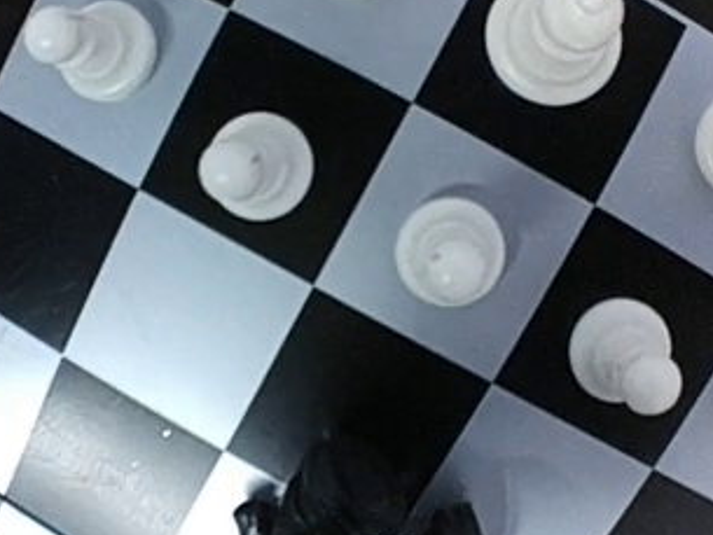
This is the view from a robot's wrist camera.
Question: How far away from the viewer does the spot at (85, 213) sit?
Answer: 12.4 centimetres

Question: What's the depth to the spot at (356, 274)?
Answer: 12.2 centimetres

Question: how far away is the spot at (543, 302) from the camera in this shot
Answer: 12.0 centimetres

